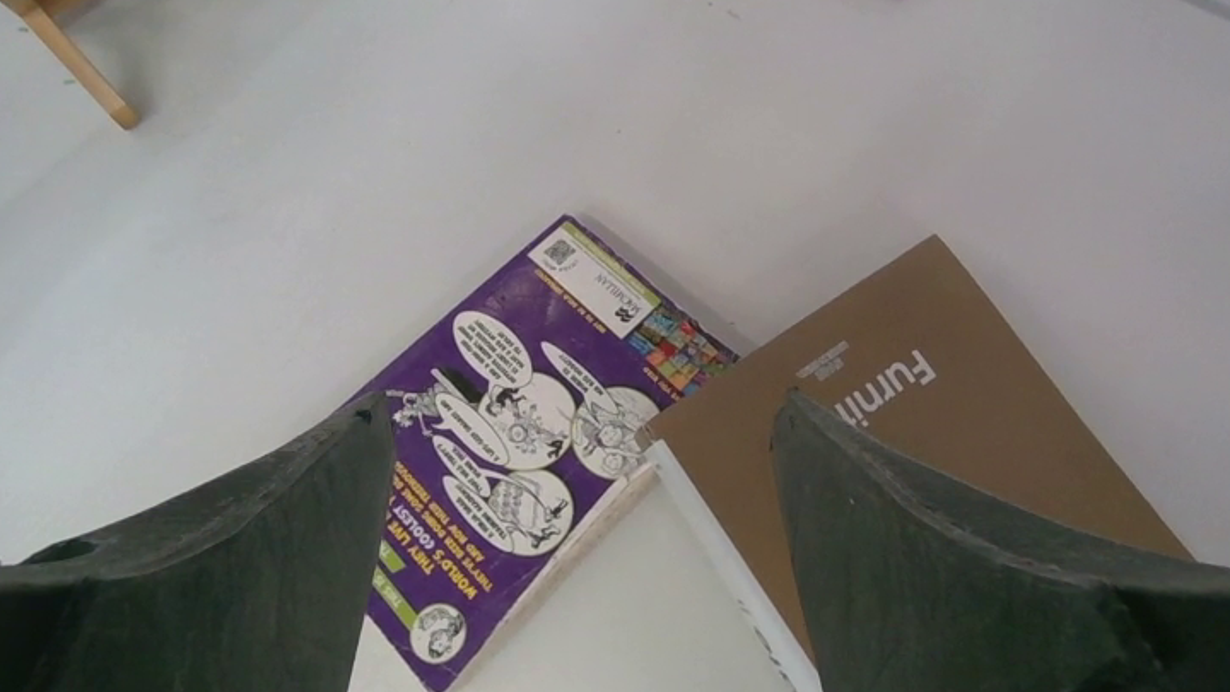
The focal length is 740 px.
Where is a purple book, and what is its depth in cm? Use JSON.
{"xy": [528, 387], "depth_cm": 34.7}
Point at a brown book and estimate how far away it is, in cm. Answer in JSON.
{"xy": [909, 356], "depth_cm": 30.1}
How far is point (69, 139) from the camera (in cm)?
43.9
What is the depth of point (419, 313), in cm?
38.8
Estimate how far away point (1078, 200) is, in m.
0.40
